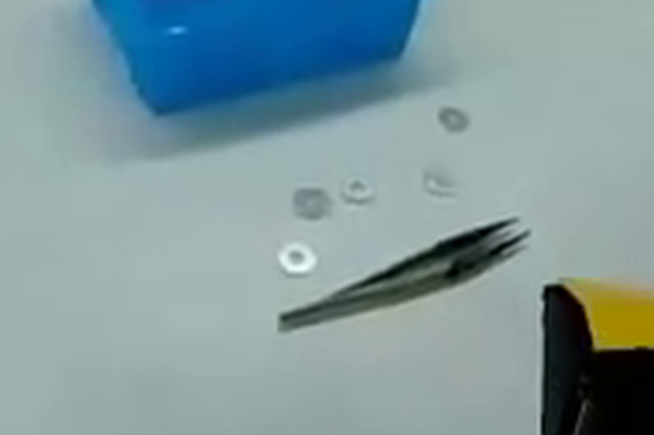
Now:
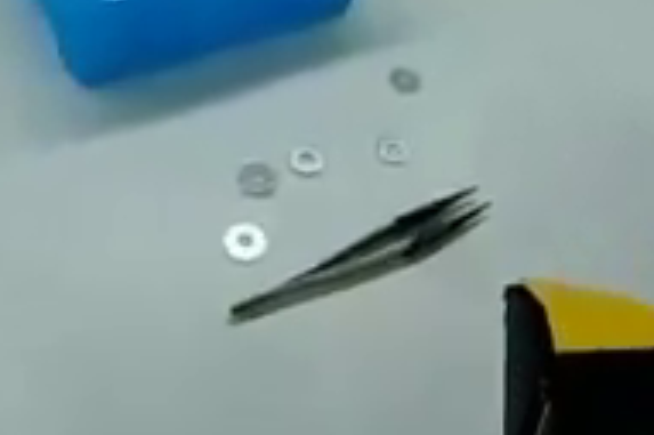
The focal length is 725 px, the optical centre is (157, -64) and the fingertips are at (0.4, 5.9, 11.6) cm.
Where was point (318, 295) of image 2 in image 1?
[364, 309]
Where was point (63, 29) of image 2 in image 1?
[136, 60]
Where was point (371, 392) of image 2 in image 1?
[409, 401]
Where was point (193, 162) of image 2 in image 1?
[250, 186]
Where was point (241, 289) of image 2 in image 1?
[290, 299]
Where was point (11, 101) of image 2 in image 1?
[81, 125]
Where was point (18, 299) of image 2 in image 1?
[79, 303]
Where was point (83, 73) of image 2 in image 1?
[155, 102]
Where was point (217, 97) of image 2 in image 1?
[277, 128]
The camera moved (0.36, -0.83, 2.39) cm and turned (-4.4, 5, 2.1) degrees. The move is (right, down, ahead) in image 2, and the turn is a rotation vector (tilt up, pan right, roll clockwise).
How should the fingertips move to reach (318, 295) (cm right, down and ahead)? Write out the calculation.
In image 1: (364, 309)
Lens distortion: too large to triangulate
Depth ~ 24.1 cm
Right of the camera ~ 6.0 cm
Down from the camera ~ 13.3 cm
Offset = (right, down, depth) - fingertips = (6.0, 13.3, 24.1) - (0.4, 5.9, 11.6) = (5.6, 7.4, 12.5) cm
Would closing now pinch that exact spot? no
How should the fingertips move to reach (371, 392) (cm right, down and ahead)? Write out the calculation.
In image 1: (409, 401)
Lens distortion: too large to triangulate
Depth ~ 20.8 cm
Right of the camera ~ 7.4 cm
Down from the camera ~ 15.8 cm
Offset = (right, down, depth) - fingertips = (7.4, 15.8, 20.8) - (0.4, 5.9, 11.6) = (7.0, 9.9, 9.2) cm
Would closing now pinch that exact spot? no
